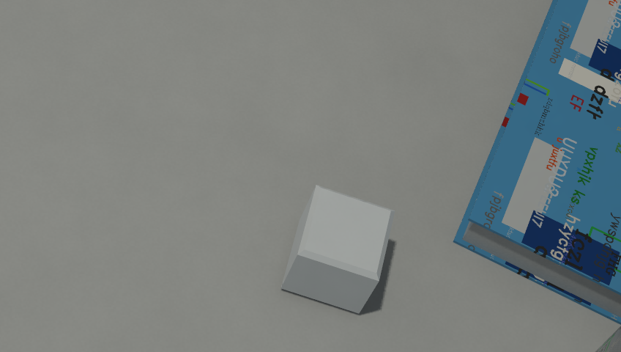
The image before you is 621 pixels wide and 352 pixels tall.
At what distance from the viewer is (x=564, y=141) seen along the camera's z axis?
1.328ft

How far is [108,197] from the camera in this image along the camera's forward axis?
0.375 metres

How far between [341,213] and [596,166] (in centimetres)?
8.5

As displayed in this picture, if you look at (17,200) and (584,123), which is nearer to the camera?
(17,200)

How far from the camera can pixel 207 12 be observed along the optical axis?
41.6 cm

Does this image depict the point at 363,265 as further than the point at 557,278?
No

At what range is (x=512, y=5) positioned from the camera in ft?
1.465

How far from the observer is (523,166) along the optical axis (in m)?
0.397

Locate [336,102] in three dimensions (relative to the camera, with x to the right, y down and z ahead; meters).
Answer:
(0.008, -0.022, 0.410)

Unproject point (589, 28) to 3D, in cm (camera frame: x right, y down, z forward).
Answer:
(8.7, -4.6, 43.0)

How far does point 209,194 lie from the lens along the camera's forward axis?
383mm

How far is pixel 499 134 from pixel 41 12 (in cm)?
14.0

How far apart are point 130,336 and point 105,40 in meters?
0.093

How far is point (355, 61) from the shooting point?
1.376ft

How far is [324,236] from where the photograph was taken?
35.9cm

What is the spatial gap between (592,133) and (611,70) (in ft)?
0.085

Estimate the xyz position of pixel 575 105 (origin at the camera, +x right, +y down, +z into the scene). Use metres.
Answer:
(0.079, -0.021, 0.413)

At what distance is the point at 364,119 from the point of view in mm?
409

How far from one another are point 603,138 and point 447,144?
0.149ft

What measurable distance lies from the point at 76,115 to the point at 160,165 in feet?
0.090
